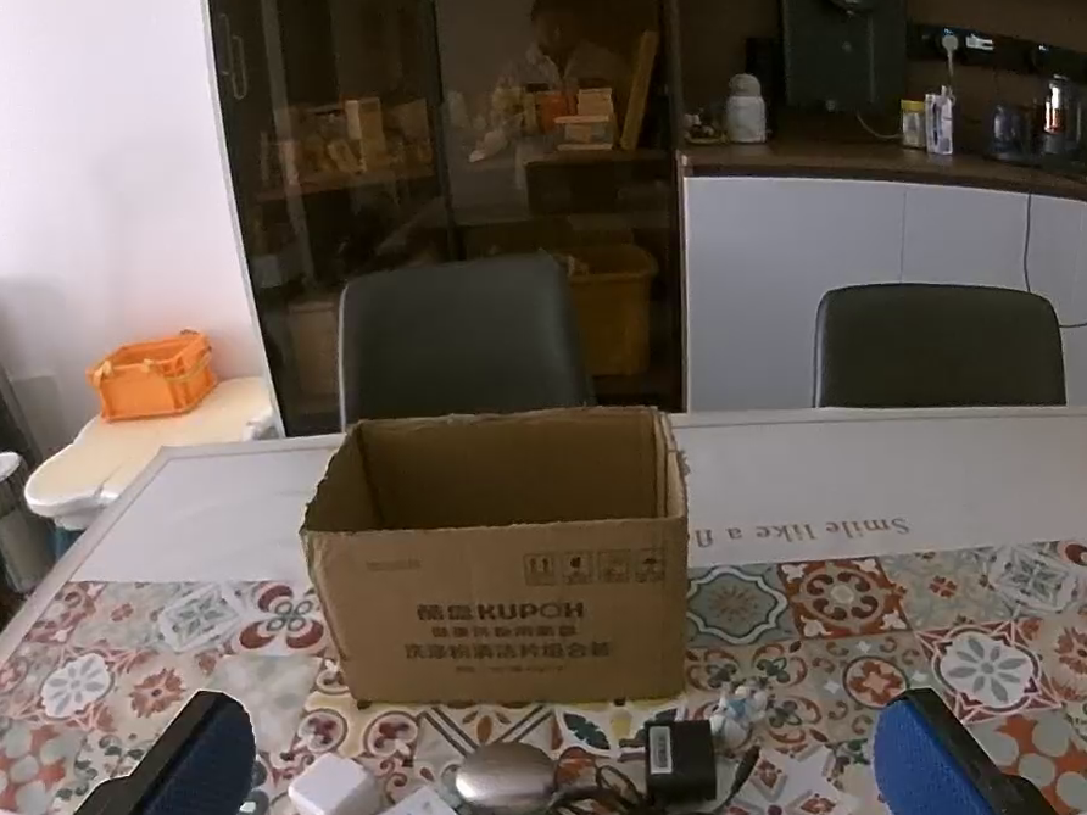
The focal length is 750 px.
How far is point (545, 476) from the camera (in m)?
0.580
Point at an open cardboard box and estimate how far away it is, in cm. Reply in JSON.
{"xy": [512, 579], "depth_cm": 44.5}
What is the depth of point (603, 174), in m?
1.345
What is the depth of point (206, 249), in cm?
167.9
